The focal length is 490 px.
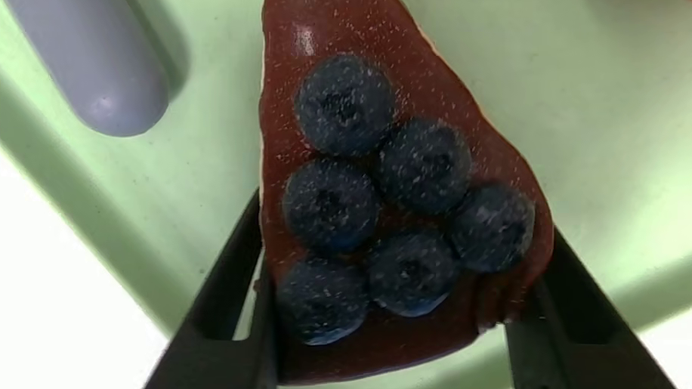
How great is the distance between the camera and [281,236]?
10.2cm

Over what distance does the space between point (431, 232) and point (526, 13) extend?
2.56 inches

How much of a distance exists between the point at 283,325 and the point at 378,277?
22 mm

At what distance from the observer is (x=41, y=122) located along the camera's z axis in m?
0.13

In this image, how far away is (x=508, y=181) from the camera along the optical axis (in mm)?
99

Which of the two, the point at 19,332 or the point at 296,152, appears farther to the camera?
the point at 19,332

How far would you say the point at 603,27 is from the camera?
4.90 inches

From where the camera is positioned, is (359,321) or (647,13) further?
(647,13)

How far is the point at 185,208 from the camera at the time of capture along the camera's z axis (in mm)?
142

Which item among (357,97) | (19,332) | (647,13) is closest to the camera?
(357,97)

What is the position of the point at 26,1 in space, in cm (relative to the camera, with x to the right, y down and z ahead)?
(-7.1, -4.3, 11.0)

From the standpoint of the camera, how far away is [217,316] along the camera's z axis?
97 millimetres

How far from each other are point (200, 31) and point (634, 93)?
0.373 ft

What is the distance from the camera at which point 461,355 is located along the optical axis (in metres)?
0.15

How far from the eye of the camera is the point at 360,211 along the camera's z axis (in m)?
0.09

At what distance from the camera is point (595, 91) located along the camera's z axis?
129 mm

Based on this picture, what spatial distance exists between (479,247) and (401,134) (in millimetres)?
26

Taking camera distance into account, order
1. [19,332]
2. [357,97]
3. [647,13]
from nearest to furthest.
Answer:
[357,97]
[647,13]
[19,332]

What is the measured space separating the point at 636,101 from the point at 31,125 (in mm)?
161

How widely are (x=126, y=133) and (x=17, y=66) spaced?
0.125 ft

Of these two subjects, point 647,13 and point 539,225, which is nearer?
point 539,225

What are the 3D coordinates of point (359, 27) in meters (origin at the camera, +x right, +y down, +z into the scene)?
(0.003, -0.032, 0.096)

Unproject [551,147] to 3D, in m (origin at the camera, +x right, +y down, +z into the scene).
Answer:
(0.056, -0.013, 0.134)
